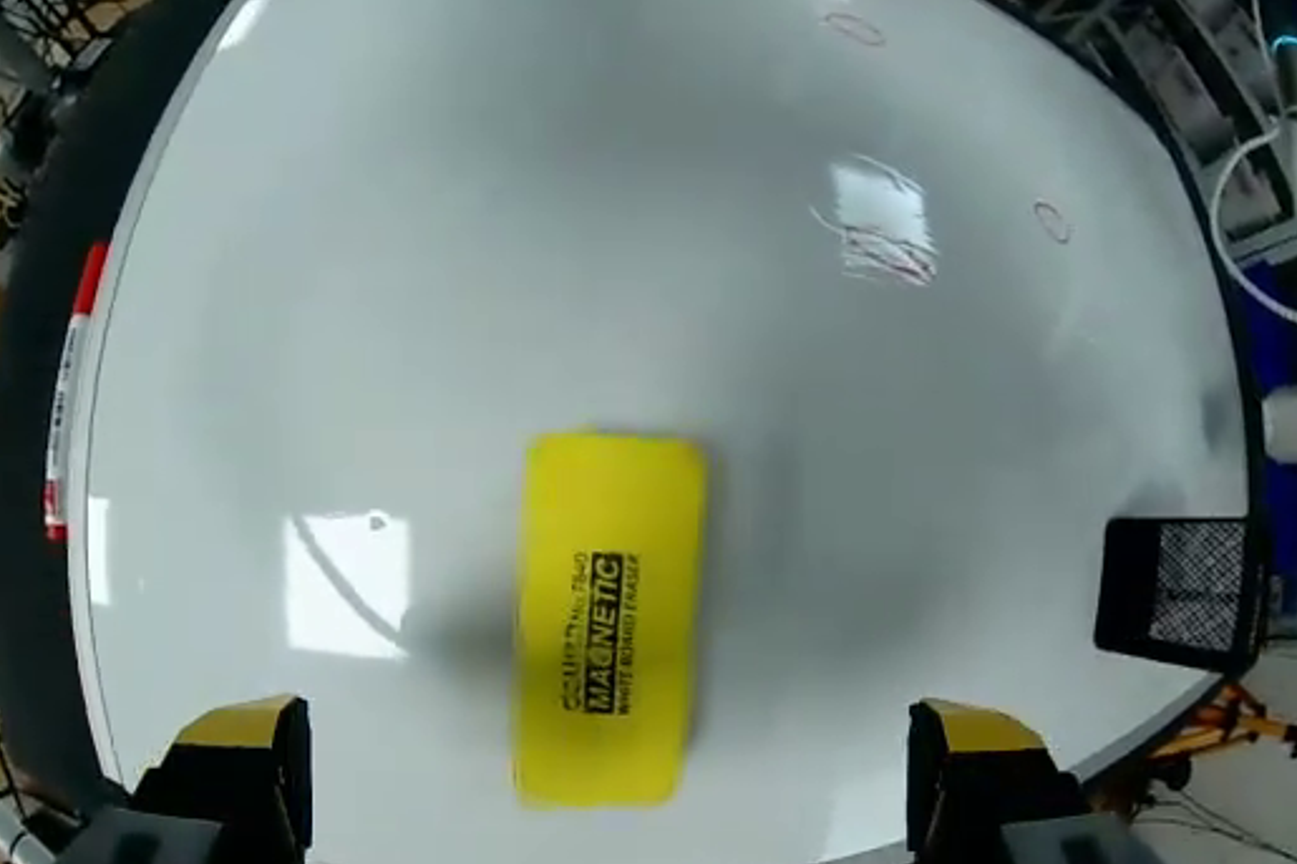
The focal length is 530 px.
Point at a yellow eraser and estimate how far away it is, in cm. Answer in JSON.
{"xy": [610, 500], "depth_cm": 14.1}
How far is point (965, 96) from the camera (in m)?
0.199
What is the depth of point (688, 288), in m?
0.175
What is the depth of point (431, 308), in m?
0.167
